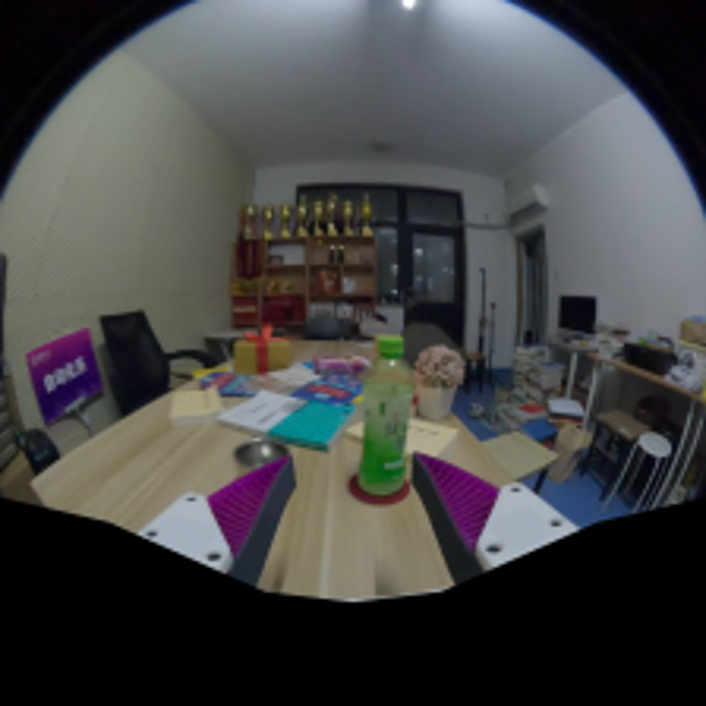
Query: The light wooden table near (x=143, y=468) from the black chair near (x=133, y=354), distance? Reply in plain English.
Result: 4.3 feet
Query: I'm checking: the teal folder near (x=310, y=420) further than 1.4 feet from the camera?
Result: Yes.
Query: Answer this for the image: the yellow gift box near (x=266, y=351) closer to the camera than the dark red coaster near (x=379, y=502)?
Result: No.
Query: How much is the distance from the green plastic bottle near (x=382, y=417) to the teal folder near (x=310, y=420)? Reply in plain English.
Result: Roughly 1.1 feet in a straight line.
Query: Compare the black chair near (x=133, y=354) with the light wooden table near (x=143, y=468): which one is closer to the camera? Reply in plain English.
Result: That would be the light wooden table.
